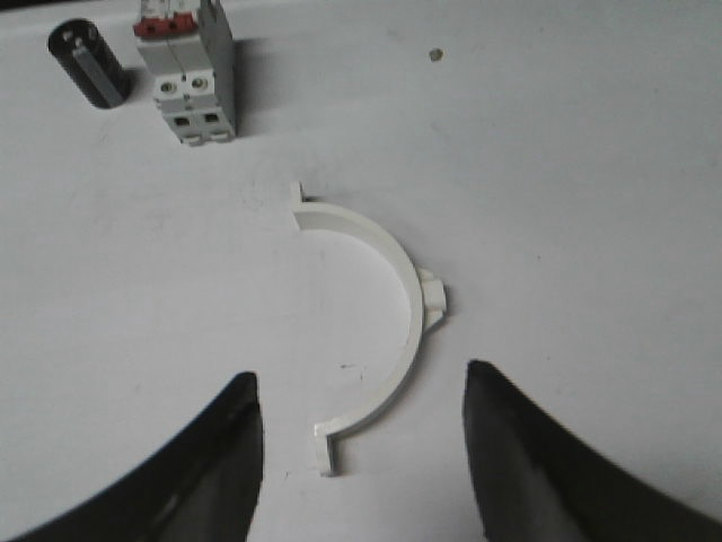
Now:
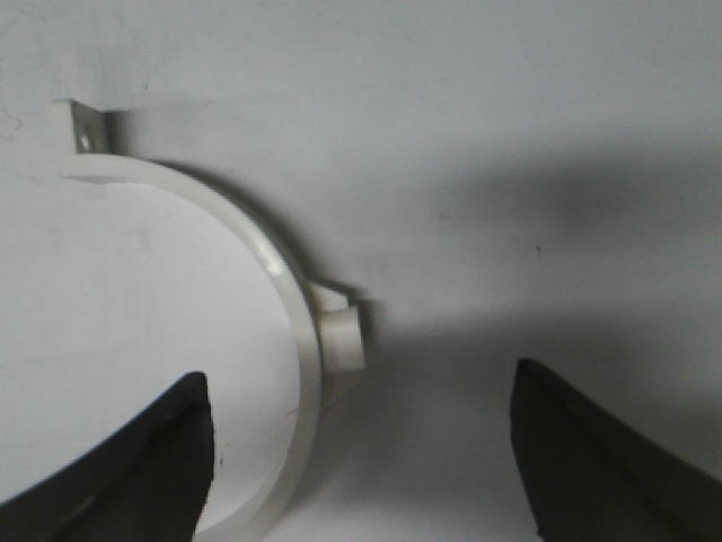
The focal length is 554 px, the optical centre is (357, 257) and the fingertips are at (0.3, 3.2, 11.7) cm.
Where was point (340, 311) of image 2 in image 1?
[433, 280]
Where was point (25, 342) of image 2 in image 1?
[252, 308]
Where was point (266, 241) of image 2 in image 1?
[395, 242]
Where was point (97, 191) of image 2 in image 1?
[299, 234]
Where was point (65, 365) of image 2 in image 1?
[273, 321]
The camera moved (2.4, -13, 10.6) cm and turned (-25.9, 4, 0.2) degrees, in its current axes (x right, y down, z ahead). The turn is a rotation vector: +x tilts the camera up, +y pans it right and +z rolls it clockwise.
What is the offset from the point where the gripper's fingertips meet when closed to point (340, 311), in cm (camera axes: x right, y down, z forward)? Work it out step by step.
Same point in image 1: (433, 280)
Lens distortion: small
Without the rotation = (433, 280) rotated by (25.9, -4, -0.2) degrees = (398, 16)
Disparity in y = 16 − 311 = -295 px
Pixels from centre = 16 − 257 = -241 px
Depth = (focal length × move down − pixels from centre × move ahead) ÷ disparity = (554 × (-13) − (-241) × 10.6) ÷ (-295) = (-7202 − (-2554.6)) ÷ (-295) = -4647.4 ÷ (-295) = 15.8 cm
Right of the camera = (x − centre x) × depth ÷ focal length = (340 − 357) × 15.8 ÷ 554 = -0.5 cm
Down from the camera = (y − centre y) × depth ÷ focal length = (311 − 257) × 15.8 ÷ 554 = 1.5 cm
Offset = (right, down, depth) − fingertips = (-0.5, 1.5, 15.8) − (0.3, 3.2, 11.7) = (-0.8, -1.7, 4.1) cm
Between the fingers? no
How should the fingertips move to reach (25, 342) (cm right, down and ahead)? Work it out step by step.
Same point in image 1: (252, 308)
Lens distortion: small
Without the rotation = (252, 308) rotated by (25.9, -4, -0.2) degrees = (202, 47)
Disparity in y = 47 − 342 = -295 px
Pixels from centre = 47 − 257 = -210 px
Depth = (focal length × move down − pixels from centre × move ahead) ÷ disparity = (554 × (-13) − (-210) × 10.6) ÷ (-295) = (-7202 − (-2226)) ÷ (-295) = -4976 ÷ (-295) = 16.9 cm
Right of the camera ≈ -10.0 cm
Down from the camera ≈ 2.5 cm
Offset = (right, down, depth) − fingertips = (-10.0, 2.5, 16.9) − (0.3, 3.2, 11.7) = (-10.3, -0.7, 5.2) cm
Between the fingers? no
